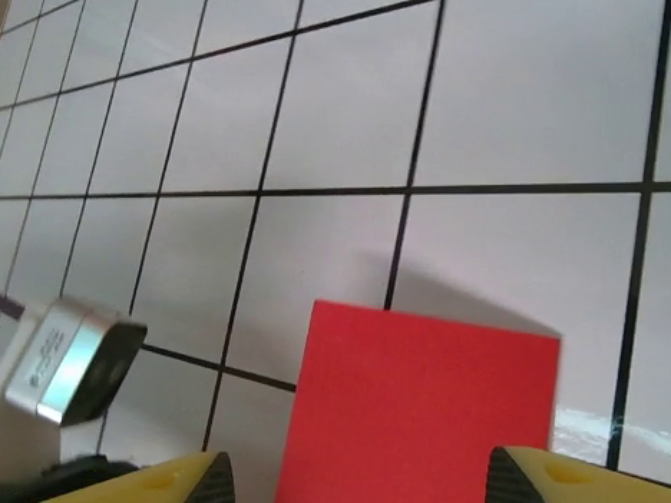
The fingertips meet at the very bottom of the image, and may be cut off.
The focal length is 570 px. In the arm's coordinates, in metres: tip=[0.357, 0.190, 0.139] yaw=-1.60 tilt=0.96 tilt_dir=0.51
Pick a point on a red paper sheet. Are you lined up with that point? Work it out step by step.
Red paper sheet: at (407, 400)
Going straight down, the gripper lands at: (586, 465)
Gap right in the image ≈ -0.053 m
Gap up in the image ≈ 0.023 m
Image right, in the arm's axes = (cos(yaw), sin(yaw)) = (cos(-1.60), sin(-1.60)) = (-0.029, -1.000)
Image up, in the arm's axes = (-sin(yaw), cos(yaw)) = (1.000, -0.029)
Move = gap right × image right + gap up × image up = -0.053 × (-0.029, -1.000) + 0.023 × (1.000, -0.029) = (0.025, 0.052) m
Target = tip + move = (0.357, 0.190) + (0.025, 0.052) = (0.382, 0.242) m
Distance to move = √(0.025² + 0.052²) = 0.058 m
Lined up (within 0.02 m)? 0.058 ≥ 0.02, so no
